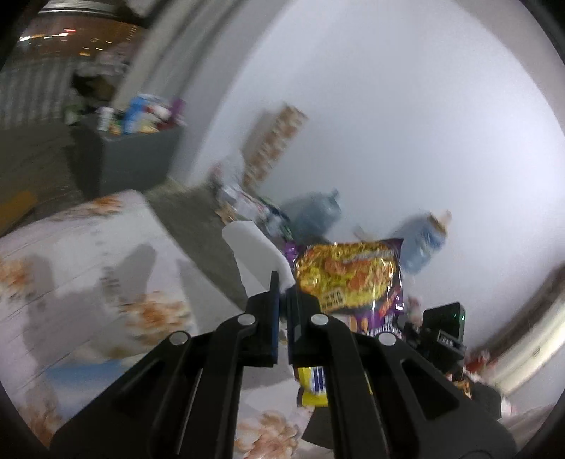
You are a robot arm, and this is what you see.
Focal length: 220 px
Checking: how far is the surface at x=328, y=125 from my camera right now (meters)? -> The depth is 1.461 meters.
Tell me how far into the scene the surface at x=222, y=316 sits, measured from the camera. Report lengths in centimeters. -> Around 33.9 centimeters.
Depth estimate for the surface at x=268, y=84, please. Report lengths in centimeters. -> The surface at x=268, y=84 sits about 129.3 centimeters away.
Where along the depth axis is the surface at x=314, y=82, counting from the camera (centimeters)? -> It's roughly 136.9 centimeters from the lens.
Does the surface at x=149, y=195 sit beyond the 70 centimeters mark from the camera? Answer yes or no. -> Yes.
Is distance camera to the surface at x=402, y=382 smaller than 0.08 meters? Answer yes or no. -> Yes.
